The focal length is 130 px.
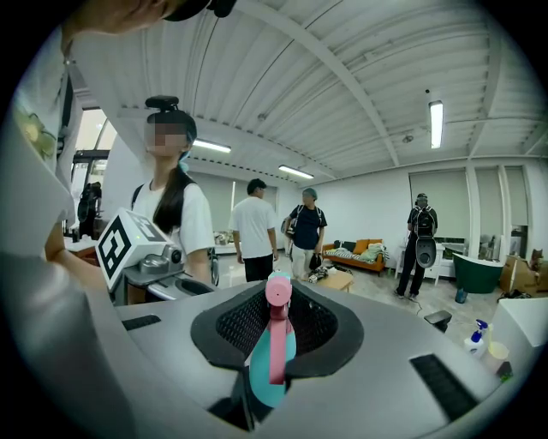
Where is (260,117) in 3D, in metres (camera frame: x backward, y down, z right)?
(-1.729, -1.577, -0.285)

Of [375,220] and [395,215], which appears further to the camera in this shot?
[375,220]

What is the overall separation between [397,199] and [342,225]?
169.1 centimetres

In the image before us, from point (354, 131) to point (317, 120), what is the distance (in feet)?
2.41

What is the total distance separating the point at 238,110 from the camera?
158.1 cm

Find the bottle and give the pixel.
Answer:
[272, 361]

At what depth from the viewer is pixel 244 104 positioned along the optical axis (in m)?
1.46

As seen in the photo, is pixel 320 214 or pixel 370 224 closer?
pixel 320 214

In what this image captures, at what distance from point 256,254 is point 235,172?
335.7 centimetres

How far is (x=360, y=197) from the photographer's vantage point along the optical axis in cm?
331.9

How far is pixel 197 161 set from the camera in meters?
3.18

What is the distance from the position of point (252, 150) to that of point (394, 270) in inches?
179.15

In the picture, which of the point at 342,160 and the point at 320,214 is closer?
the point at 320,214

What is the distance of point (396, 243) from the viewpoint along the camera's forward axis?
247.5 centimetres

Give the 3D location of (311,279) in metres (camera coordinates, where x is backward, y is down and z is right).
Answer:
(-1.316, 0.675, 0.354)

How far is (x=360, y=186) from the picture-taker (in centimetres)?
334.1

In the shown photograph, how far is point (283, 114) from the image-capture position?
65.87 inches

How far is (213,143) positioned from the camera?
2003 mm
